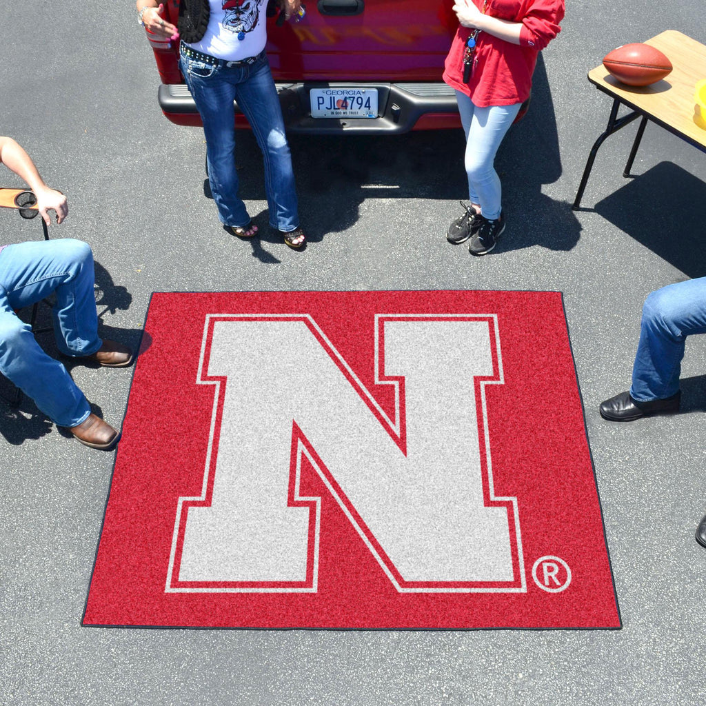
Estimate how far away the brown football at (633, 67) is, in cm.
332.6
